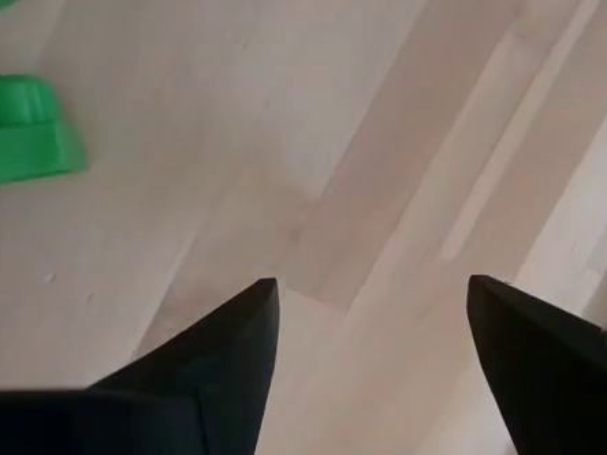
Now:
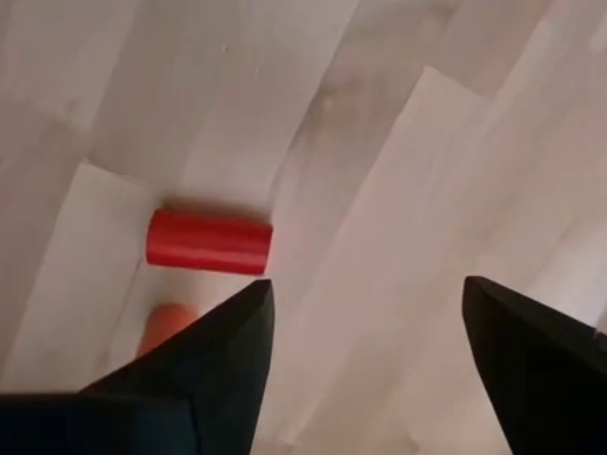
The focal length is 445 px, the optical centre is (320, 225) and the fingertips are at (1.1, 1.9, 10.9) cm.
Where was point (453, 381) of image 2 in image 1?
out of view
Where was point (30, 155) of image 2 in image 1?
out of view
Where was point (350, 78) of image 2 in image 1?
[198, 288]
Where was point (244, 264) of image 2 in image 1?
out of view
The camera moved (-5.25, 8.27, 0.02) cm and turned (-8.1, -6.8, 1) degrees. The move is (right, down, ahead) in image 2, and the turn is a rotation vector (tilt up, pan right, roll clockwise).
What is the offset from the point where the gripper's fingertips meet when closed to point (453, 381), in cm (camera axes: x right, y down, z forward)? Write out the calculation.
In image 1: out of view, so can't triangulate
Depth by eye: about 31.4 cm
Right of the camera = (x - centre x) * depth / focal length = (453 - 320) * 31.4 / 445 = 9.4 cm
Down from the camera = (y - centre y) * depth / focal length = (381 - 225) * 31.4 / 445 = 11.0 cm
Offset = (right, down, depth) - fingertips = (9.4, 11.0, 31.4) - (1.1, 1.9, 10.9) = (8.3, 9.1, 20.5) cm
Between the fingers? no
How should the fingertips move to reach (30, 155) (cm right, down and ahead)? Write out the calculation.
In image 1: out of view, so can't triangulate
Depth by eye: about 21.7 cm
Right of the camera = (x - centre x) * depth / focal length = (30 - 320) * 21.7 / 445 = -14.1 cm
Down from the camera = (y - centre y) * depth / focal length = (155 - 225) * 21.7 / 445 = -3.4 cm
Offset = (right, down, depth) - fingertips = (-14.1, -3.4, 21.7) - (1.1, 1.9, 10.9) = (-15.2, -5.3, 10.8) cm
Between the fingers? no
